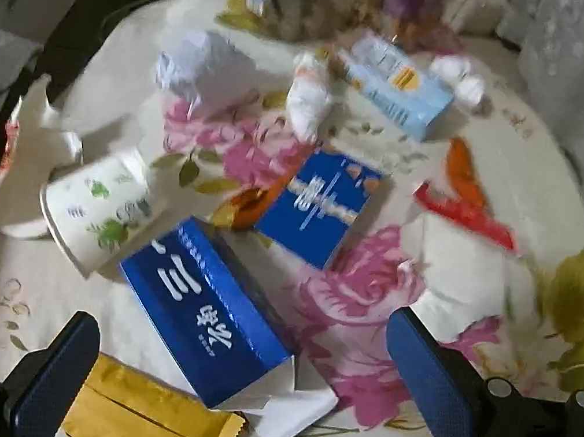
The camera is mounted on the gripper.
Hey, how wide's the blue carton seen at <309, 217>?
5.5 cm
